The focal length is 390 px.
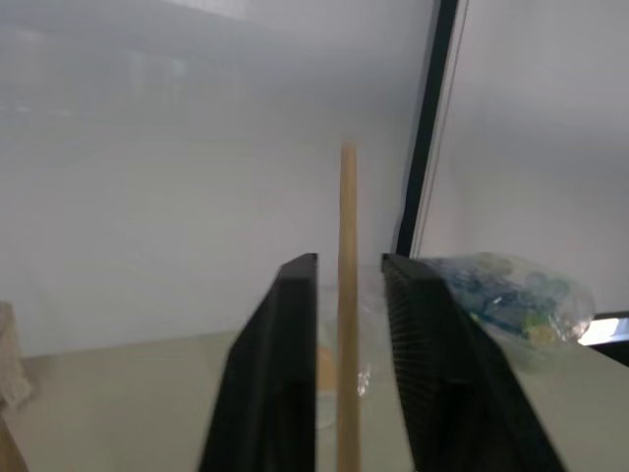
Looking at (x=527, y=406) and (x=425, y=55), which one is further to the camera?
(x=425, y=55)

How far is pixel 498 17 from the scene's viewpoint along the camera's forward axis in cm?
80.9

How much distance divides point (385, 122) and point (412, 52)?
0.519 feet

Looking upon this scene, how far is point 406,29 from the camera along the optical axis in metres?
0.805

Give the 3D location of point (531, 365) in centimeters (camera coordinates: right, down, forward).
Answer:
(30.0, 17.8, 53.3)

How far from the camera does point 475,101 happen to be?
0.874 m

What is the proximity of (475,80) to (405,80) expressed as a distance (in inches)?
6.35

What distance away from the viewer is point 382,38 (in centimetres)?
78.6

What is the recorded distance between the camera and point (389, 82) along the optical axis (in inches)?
32.15

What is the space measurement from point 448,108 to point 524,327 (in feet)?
1.702

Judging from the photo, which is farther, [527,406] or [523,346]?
[523,346]

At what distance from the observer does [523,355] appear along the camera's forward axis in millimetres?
534

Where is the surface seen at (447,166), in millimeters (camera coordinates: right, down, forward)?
(314, -168, 918)

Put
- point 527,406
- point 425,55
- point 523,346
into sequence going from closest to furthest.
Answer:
point 527,406 → point 523,346 → point 425,55

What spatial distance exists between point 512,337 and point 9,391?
60.0 cm

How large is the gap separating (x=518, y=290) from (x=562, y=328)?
0.265 ft

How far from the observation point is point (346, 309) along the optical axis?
0.103 metres

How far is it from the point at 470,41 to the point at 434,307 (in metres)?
0.911

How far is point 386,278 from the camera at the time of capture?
0.295ft

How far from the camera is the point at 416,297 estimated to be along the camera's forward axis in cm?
7.3

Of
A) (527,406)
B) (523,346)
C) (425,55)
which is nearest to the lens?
(527,406)

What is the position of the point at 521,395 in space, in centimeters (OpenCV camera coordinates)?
(3.3, 2.5, 6.2)
